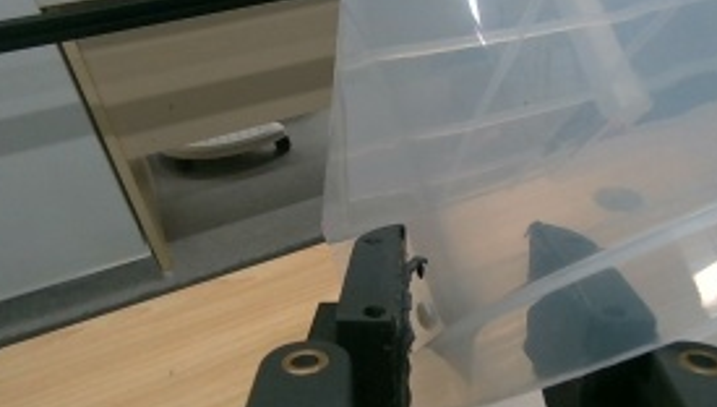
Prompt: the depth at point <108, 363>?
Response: 41.8 cm

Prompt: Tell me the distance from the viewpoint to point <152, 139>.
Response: 137.1 cm

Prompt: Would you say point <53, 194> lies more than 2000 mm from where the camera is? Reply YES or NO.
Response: NO

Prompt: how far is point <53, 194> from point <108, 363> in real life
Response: 102.9 cm

